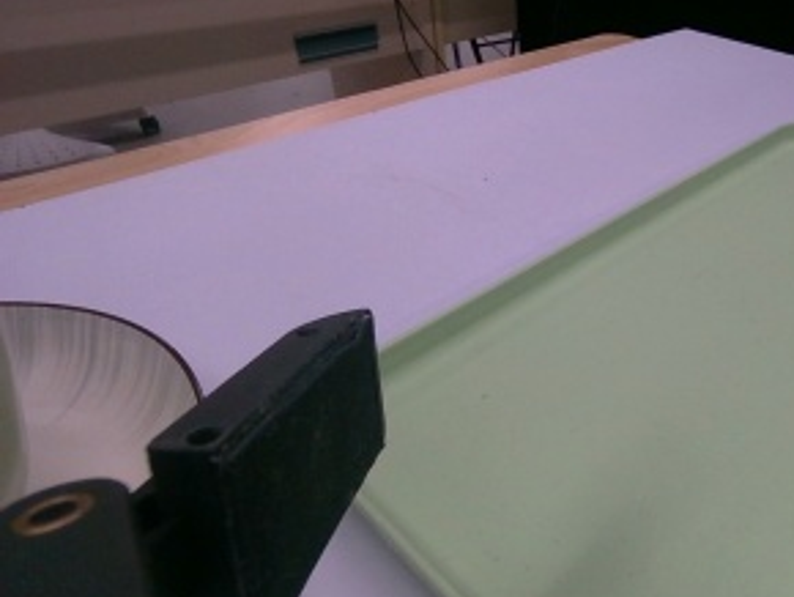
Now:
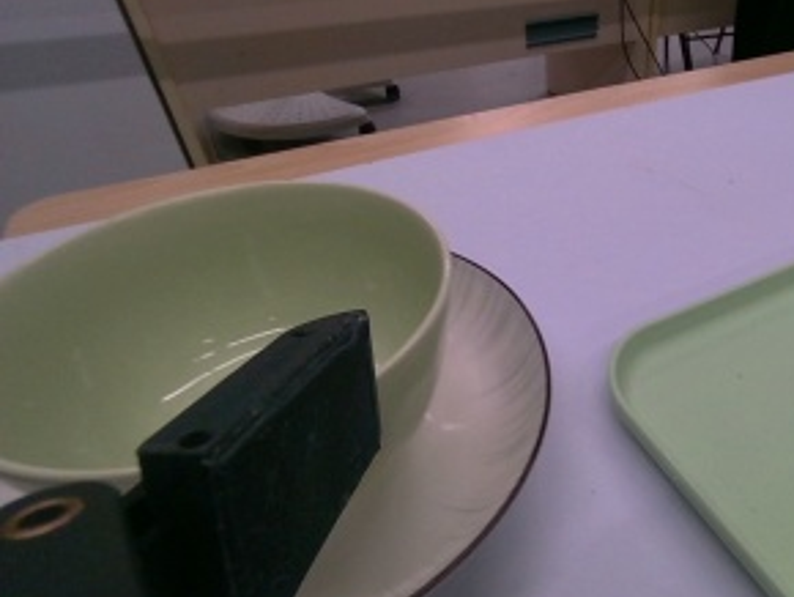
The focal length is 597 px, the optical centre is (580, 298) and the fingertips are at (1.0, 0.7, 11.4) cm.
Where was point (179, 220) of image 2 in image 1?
out of view
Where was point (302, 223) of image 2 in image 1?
out of view
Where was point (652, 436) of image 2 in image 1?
[370, 495]
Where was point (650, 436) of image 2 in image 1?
[373, 491]
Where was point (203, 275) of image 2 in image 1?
out of view
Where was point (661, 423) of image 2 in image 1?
[391, 471]
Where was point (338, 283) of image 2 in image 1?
out of view
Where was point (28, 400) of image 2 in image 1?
out of view
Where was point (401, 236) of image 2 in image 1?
out of view
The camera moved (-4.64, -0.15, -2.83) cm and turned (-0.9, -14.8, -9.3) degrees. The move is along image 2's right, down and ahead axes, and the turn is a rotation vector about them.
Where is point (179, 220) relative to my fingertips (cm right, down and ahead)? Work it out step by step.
Same point in image 1: out of view, so can't triangulate
Estimated depth ~ 19.4 cm
Right of the camera ~ -13.2 cm
Down from the camera ~ -2.6 cm
From the fingertips = (right, down, depth) - fingertips = (-13.2, -2.6, 19.4) - (1.0, 0.7, 11.4) = (-14.2, -3.3, 8.0) cm
Between the fingers? no
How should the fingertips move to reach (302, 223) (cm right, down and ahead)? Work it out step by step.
Same point in image 1: out of view, so can't triangulate
Estimated depth ~ 20.6 cm
Right of the camera = (x - centre x) * depth / focal length = (302 - 580) * 20.6 / 597 = -9.6 cm
Down from the camera = (y - centre y) * depth / focal length = (223 - 298) * 20.6 / 597 = -2.6 cm
From the fingertips = (right, down, depth) - fingertips = (-9.6, -2.6, 20.6) - (1.0, 0.7, 11.4) = (-10.6, -3.3, 9.2) cm
Between the fingers? no
